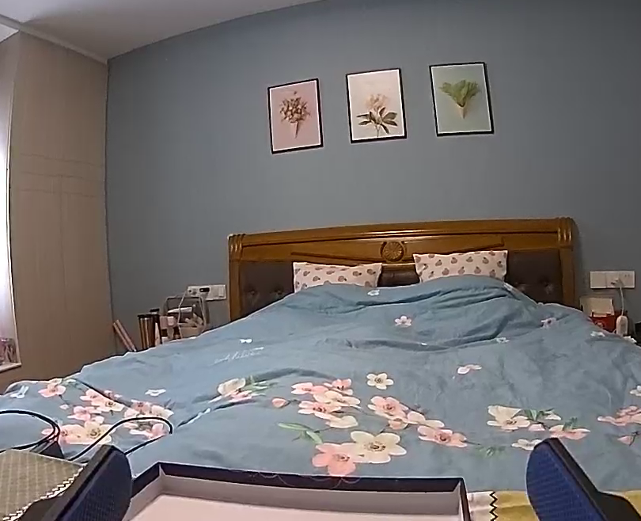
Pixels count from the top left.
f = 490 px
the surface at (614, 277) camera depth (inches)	85.1
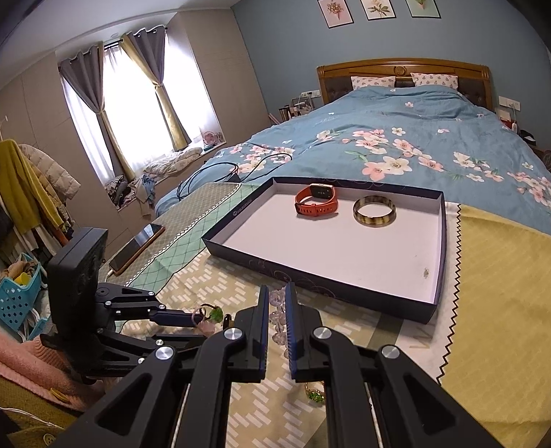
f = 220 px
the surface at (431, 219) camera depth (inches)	9.7
